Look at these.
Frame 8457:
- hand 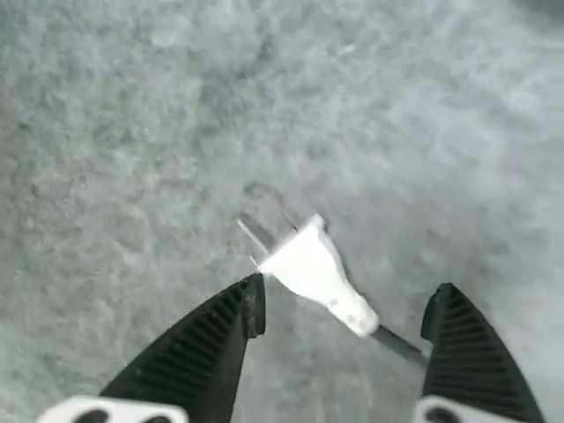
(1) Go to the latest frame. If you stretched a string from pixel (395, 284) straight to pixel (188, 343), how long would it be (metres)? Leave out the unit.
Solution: 0.073
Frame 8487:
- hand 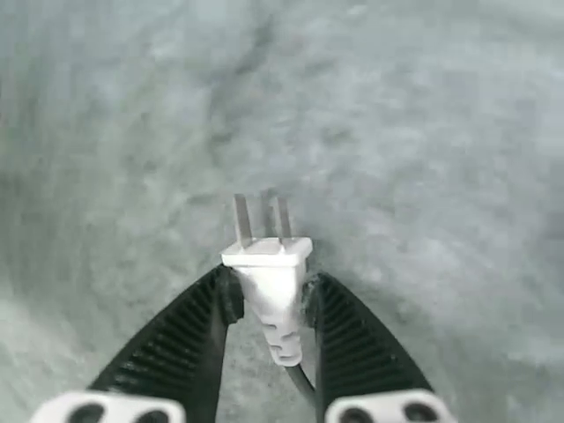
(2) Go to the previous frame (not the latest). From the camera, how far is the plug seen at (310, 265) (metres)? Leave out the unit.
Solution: 0.134
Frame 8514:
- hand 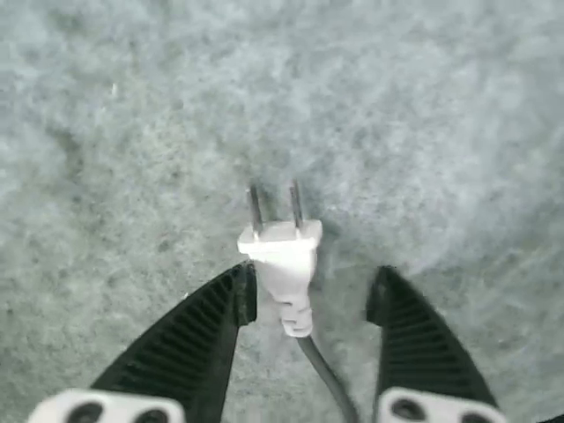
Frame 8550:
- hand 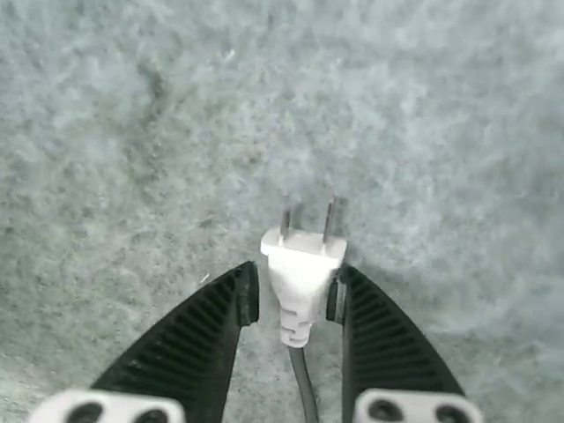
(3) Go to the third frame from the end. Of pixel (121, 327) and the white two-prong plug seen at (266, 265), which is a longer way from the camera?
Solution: pixel (121, 327)
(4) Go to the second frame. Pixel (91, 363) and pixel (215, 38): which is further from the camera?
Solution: pixel (91, 363)
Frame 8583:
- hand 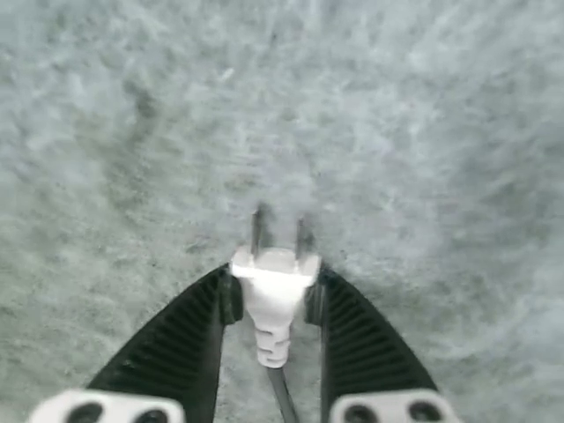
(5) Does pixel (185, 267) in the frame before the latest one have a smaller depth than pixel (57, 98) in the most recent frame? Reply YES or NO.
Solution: NO
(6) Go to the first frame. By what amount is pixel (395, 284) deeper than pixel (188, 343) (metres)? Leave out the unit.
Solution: 0.041
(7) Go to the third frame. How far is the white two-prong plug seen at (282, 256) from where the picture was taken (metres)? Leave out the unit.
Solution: 0.115
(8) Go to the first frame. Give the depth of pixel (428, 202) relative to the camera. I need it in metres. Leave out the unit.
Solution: 0.121
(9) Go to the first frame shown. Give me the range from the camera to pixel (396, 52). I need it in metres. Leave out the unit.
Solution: 0.106
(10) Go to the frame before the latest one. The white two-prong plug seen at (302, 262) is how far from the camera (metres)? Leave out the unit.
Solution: 0.116
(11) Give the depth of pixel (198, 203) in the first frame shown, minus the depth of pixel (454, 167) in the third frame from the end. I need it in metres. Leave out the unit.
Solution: 0.020
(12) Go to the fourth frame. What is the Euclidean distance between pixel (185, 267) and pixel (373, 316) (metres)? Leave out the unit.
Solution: 0.069
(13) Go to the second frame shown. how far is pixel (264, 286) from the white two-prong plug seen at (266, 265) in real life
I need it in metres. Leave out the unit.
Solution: 0.008
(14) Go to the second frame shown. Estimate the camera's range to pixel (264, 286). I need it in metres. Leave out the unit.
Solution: 0.119
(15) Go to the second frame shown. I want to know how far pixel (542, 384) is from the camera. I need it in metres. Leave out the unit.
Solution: 0.121
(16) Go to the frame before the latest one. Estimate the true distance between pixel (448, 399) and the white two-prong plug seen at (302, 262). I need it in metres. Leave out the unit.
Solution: 0.052
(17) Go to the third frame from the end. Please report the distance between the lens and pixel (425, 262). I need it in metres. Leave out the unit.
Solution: 0.127
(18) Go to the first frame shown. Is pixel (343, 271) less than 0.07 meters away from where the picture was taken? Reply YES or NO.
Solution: NO
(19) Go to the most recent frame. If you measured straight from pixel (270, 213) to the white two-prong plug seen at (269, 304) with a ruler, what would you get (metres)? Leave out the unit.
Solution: 0.027
